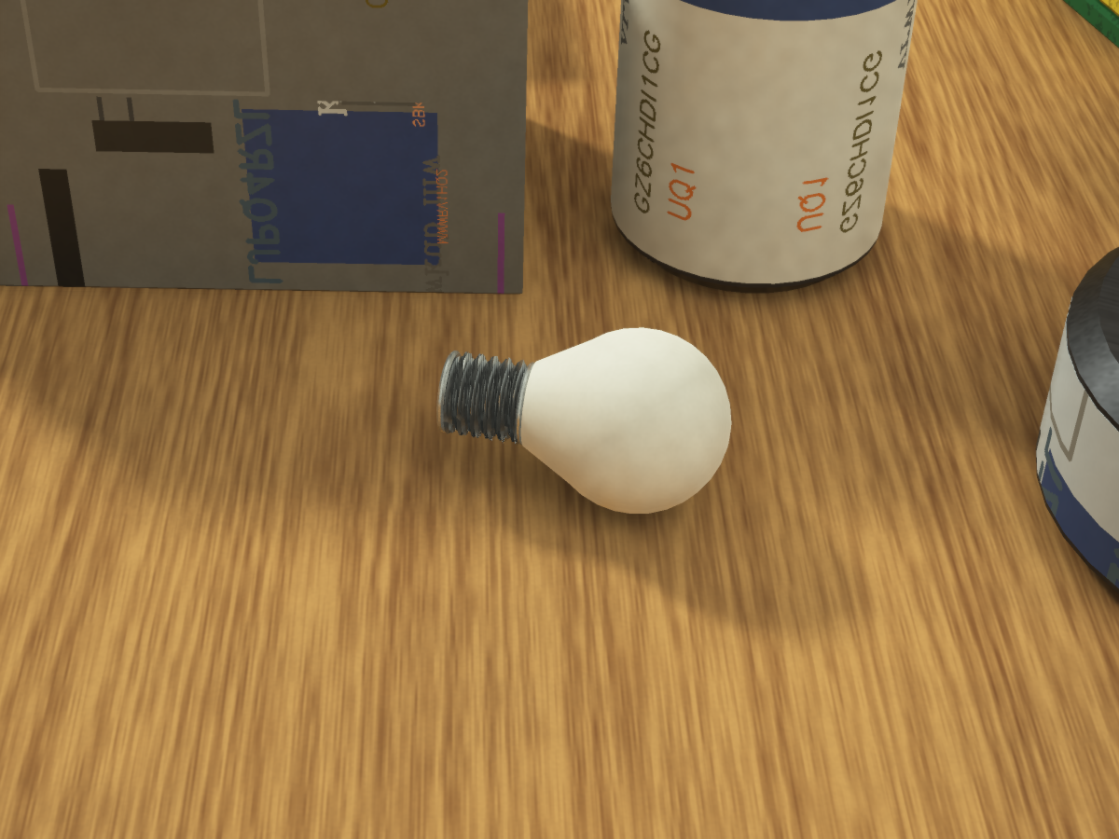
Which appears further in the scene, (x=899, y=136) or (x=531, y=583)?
(x=899, y=136)

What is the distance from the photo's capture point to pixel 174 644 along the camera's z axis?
0.279m

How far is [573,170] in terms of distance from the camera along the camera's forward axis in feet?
1.274

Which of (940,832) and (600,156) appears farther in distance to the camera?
(600,156)

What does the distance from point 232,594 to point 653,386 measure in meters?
0.072

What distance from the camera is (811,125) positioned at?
329 millimetres

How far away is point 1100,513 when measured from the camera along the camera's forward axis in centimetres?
28.6

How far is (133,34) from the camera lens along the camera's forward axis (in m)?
0.318

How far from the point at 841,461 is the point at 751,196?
0.053 meters

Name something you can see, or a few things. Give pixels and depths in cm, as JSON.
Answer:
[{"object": "bulb", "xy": [601, 415], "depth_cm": 28.7}]

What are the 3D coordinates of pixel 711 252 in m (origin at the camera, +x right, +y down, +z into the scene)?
(0.028, -0.031, 0.346)

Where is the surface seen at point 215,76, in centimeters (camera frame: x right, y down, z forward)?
(-5.9, -5.9, 32.3)

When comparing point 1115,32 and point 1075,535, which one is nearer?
point 1075,535

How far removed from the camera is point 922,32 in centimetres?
44.1

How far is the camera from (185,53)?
1.050 feet

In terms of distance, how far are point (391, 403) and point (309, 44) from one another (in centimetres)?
6.3

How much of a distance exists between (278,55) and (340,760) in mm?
125

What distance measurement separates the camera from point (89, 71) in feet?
1.056
